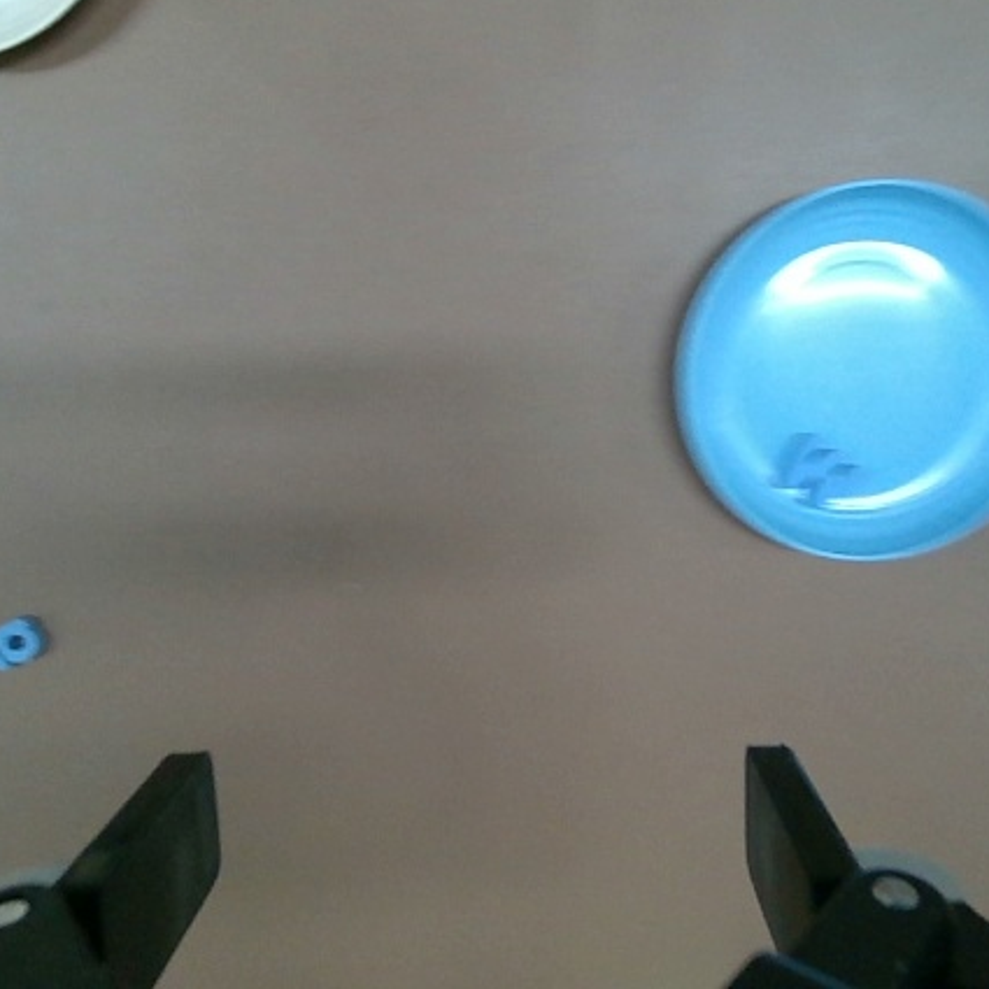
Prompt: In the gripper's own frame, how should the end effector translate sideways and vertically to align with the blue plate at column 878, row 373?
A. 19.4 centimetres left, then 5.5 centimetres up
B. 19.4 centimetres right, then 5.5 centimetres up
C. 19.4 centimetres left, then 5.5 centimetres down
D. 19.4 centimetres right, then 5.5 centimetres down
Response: B. 19.4 centimetres right, then 5.5 centimetres up

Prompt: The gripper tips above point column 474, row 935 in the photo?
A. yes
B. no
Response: A. yes

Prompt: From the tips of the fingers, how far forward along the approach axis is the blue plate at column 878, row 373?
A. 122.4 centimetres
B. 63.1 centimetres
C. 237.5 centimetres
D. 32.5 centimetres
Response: D. 32.5 centimetres

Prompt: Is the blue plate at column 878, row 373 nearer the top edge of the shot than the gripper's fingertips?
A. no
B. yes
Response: B. yes

